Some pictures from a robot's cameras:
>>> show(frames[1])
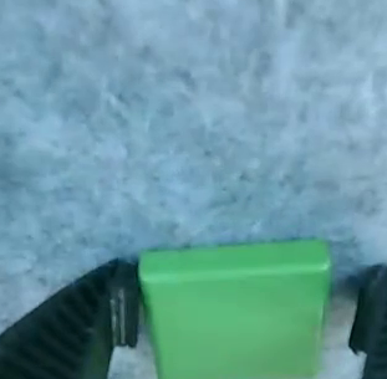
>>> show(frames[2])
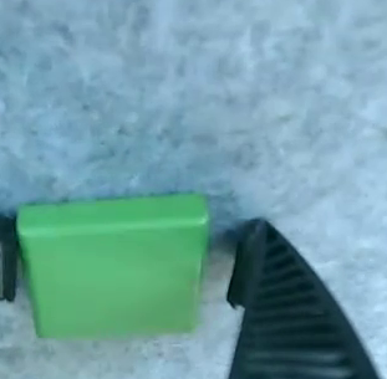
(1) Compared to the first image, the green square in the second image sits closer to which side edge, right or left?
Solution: Left
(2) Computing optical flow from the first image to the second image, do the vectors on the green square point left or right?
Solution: Left
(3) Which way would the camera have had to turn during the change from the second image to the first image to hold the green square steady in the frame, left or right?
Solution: Right
